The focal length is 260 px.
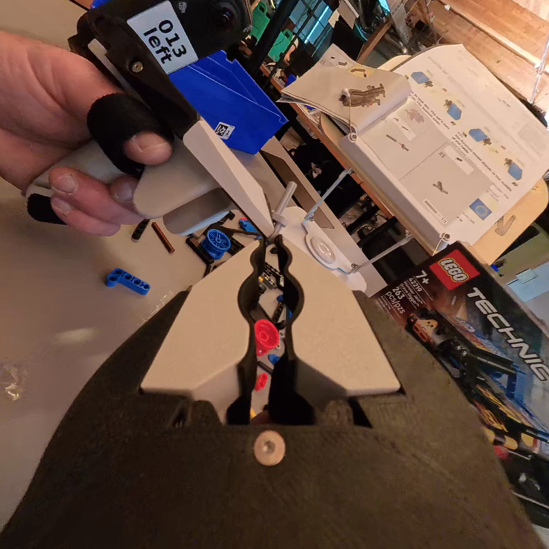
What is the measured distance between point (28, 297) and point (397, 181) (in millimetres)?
411

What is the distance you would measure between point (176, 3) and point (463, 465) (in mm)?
247

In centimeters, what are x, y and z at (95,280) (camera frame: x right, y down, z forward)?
(-14.1, 0.4, 20.8)

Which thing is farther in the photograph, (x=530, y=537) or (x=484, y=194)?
(x=484, y=194)

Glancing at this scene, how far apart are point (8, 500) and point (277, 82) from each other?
2.585 m

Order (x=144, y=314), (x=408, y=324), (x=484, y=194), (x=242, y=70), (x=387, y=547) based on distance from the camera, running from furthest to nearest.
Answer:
(x=242, y=70) > (x=484, y=194) > (x=408, y=324) > (x=144, y=314) > (x=387, y=547)

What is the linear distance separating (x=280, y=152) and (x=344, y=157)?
0.410 m

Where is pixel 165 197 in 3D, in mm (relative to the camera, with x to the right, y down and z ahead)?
(-58, -41, 138)

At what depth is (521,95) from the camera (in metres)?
4.657

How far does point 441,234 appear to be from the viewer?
35.9cm

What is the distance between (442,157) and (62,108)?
45.9 centimetres

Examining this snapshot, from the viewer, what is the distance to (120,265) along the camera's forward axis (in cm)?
22.9

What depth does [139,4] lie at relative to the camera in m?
0.154

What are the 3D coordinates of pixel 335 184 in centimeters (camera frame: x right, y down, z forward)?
(10.4, -15.5, 44.5)

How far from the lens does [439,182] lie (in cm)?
38.7

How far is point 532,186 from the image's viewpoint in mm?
407

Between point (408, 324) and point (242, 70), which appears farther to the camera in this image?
point (242, 70)

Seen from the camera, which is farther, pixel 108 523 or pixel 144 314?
pixel 144 314

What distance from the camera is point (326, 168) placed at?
6.408ft

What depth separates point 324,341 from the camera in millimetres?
77

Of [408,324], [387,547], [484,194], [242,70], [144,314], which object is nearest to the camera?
[387,547]

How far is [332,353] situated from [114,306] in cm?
19.3

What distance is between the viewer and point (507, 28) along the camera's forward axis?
4.104 m
